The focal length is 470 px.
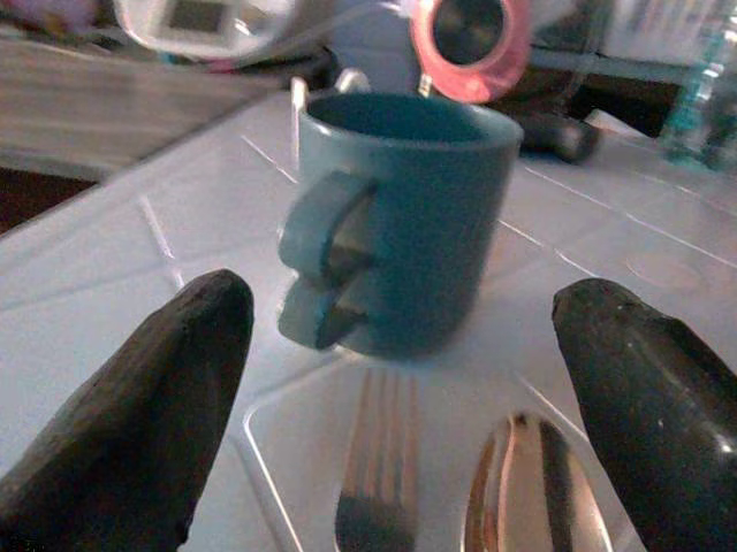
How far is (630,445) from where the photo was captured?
7.2cm

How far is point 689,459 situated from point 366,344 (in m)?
0.119

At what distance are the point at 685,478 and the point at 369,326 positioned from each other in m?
0.114

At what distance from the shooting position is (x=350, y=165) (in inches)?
5.66

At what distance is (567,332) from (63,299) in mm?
204

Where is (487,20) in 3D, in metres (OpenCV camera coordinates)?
(0.125, -0.262, 0.481)

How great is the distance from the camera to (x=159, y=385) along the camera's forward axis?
6.3cm

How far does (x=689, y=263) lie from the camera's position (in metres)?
0.279

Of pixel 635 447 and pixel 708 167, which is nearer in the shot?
pixel 635 447

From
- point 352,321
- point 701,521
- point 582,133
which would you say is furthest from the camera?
point 582,133

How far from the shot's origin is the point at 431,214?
0.149 metres

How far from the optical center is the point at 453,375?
0.172m

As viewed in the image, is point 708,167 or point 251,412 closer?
point 251,412

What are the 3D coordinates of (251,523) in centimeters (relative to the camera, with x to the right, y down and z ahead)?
(-3.0, 6.5, 11.9)

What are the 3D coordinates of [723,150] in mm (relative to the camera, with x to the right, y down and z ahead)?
(323, -111, 420)

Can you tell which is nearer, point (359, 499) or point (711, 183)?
point (359, 499)

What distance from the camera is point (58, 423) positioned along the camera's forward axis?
0.189 feet

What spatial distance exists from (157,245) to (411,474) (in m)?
0.187

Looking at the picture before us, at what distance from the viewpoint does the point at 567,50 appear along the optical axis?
506 millimetres

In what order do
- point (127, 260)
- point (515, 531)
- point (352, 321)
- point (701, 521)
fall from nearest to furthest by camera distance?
point (701, 521) → point (515, 531) → point (352, 321) → point (127, 260)

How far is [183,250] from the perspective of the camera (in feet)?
0.815

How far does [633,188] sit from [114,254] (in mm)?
395

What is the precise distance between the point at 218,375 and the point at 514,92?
522mm
